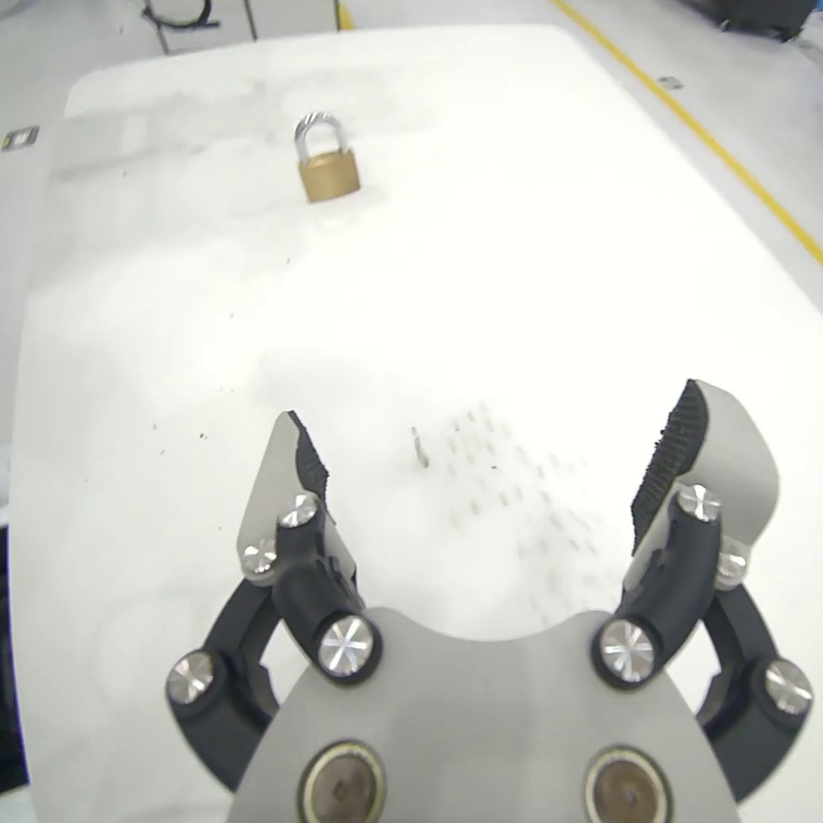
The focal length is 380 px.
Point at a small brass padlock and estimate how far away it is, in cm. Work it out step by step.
Pixel: (330, 175)
Endpoints: (298, 161), (350, 149)
Span in pixels = √((350 - 298)² + (161 - 149)²) = 53 px
Actual span ≈ 4.1 cm
Depth = focal length × actual span / span in pixels = 380 × 4.1 / 53 = 29.4 cm
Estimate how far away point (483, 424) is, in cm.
23.1
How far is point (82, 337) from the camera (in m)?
0.234
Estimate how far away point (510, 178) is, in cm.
34.2
